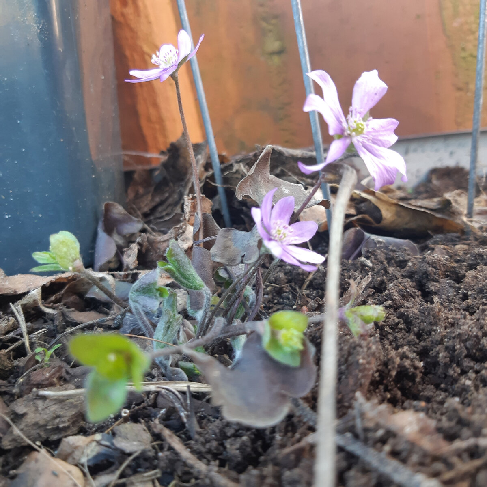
Question: How long is the thin dry stick at <129, 389>, as best you can tell? Tell me briefly.
Answer: I make the thin dry stick at <129, 389> about 0.048 m.

Question: Looking at the picture, what's the actual width of the dead fallen leaf at <256, 383>? Tell me briefly.
Answer: Looks like 0.024 m.

Question: Do you know how wide the pink hepatica flower at <358, 126> is? Tell me briefly.
Answer: Around 0.031 m, I'd say.

Question: Guess how far the thin dry stick at <129, 389> is from the lens. Tell me briefly.
Answer: Roughly 0.145 m from the viewpoint.

